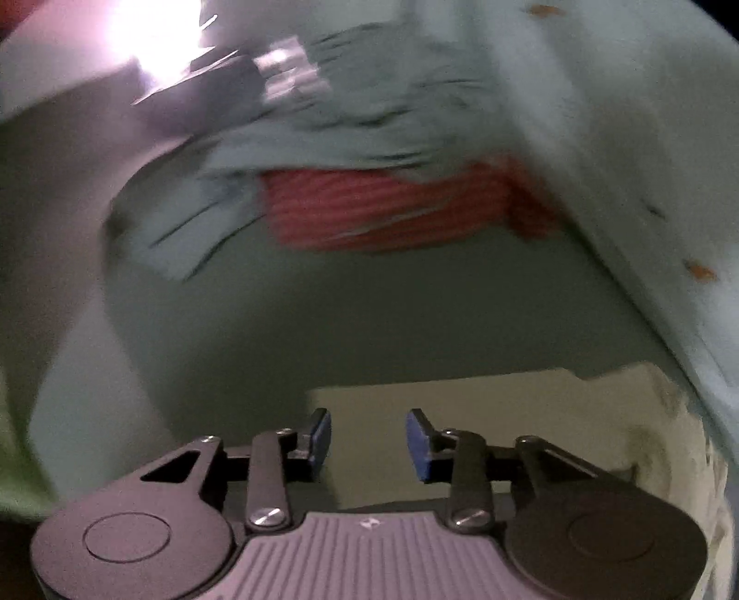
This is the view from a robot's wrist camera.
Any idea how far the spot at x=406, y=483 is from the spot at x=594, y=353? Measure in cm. I get 31.0cm.
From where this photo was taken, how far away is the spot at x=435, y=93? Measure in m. Its depth is about 0.285m.
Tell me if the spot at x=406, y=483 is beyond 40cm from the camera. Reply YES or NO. NO.
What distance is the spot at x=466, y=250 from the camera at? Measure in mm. Roughly 387mm from the viewpoint.
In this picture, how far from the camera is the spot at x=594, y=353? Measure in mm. 380mm.
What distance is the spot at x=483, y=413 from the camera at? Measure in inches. 11.2in from the camera.
